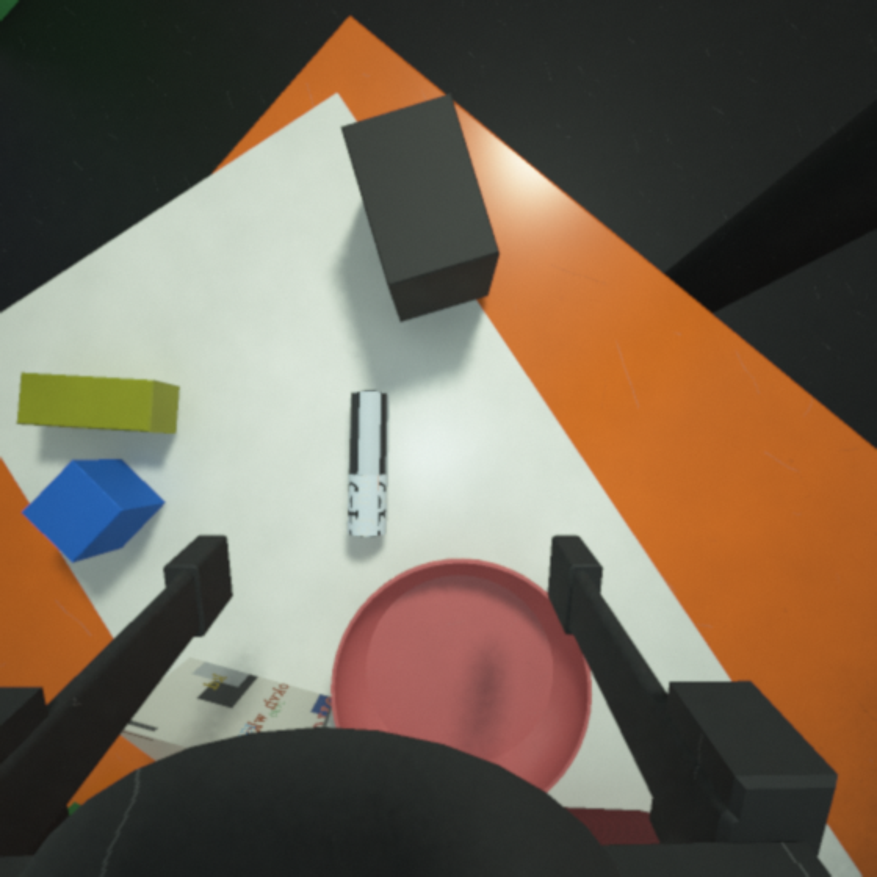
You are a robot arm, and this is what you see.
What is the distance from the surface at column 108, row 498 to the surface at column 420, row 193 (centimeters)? 17.9cm.
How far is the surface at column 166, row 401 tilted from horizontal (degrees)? 90 degrees.
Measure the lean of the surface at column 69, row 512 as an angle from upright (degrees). 90 degrees.
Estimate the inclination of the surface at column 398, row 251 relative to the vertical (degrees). 90 degrees.
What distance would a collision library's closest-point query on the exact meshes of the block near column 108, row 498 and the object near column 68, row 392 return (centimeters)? 1.4cm.
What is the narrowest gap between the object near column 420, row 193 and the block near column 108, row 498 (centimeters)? 14.4cm.
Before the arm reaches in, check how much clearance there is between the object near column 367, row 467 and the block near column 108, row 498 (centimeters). 9.1cm.
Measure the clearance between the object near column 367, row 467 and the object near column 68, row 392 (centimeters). 8.6cm.
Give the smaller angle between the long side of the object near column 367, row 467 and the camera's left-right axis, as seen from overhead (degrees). 89 degrees.
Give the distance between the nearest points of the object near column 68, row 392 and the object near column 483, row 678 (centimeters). 12.1cm.
